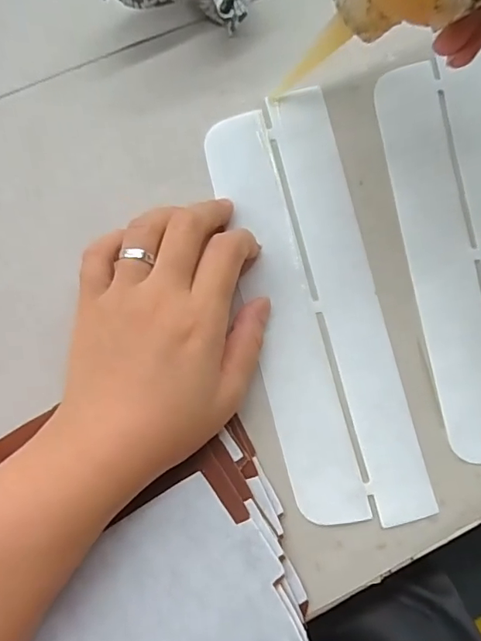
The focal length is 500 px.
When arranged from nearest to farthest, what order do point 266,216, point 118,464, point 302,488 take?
point 118,464 → point 302,488 → point 266,216

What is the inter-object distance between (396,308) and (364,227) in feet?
0.15

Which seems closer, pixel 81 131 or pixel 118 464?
pixel 118 464

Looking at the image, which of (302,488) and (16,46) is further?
(16,46)

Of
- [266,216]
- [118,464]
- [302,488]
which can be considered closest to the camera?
[118,464]

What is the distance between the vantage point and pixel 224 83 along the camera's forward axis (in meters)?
0.28

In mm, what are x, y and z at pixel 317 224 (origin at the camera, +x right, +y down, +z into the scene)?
(41, -49, 271)

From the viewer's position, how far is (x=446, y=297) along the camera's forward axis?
27.0 centimetres

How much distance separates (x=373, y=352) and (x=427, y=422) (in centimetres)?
4.5

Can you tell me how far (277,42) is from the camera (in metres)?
0.28

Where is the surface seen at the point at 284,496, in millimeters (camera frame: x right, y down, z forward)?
(22, 88, 240)

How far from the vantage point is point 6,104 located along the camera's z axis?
268 mm

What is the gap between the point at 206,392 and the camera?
0.21 metres

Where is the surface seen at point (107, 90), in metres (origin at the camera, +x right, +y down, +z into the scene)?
(-0.069, -0.117, 0.273)

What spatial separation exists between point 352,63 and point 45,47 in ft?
0.53

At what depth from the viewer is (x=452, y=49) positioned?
236 mm

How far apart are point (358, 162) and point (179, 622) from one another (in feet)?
0.81

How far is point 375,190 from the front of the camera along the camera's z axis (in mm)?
277

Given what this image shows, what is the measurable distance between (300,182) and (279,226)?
0.03m

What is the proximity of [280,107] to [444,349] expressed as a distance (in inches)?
6.06

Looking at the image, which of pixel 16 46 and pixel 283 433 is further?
pixel 16 46

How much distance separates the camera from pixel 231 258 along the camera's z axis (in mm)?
221

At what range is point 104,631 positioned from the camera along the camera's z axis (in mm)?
211
